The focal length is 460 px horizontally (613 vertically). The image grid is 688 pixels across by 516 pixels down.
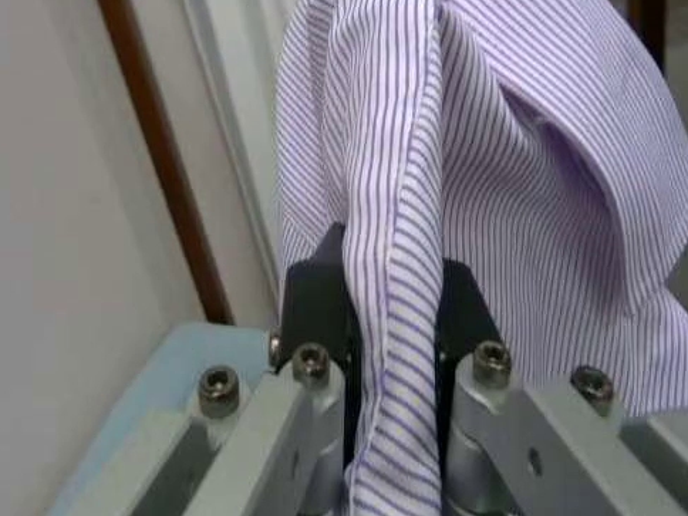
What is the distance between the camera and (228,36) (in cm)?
104.0

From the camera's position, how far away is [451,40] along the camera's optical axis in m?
0.135

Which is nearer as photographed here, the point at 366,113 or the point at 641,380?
the point at 366,113

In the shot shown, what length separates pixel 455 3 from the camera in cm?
14.2

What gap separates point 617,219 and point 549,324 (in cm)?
3.4

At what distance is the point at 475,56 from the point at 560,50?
1.28 inches

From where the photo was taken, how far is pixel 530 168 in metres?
0.151

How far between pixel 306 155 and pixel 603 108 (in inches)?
3.93

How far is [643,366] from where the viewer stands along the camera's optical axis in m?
0.169

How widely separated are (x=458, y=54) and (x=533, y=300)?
0.233ft

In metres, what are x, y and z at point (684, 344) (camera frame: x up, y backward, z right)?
(-0.023, -0.169, 0.122)

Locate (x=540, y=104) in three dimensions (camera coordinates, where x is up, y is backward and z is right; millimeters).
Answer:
(35, -144, 61)

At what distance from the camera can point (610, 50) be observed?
0.507 ft

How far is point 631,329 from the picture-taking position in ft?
0.548

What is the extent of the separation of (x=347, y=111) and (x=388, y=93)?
17 millimetres

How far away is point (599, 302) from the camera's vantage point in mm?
165

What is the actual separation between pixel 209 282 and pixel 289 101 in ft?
2.099

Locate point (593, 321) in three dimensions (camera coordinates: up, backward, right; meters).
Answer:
(-0.017, -0.166, 0.089)

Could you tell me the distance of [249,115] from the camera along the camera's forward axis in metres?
1.099
